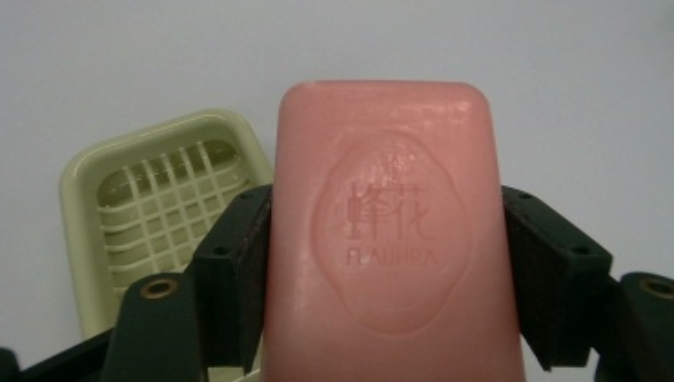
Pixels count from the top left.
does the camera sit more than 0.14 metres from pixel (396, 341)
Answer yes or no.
No.
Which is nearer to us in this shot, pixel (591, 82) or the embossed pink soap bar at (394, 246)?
embossed pink soap bar at (394, 246)
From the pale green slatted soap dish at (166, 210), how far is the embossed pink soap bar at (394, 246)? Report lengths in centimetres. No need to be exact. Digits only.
13
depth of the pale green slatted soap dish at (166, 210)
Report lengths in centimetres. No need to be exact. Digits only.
18
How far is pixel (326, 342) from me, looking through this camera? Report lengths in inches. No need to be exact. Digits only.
3
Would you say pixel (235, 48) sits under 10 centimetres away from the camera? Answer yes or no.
No.
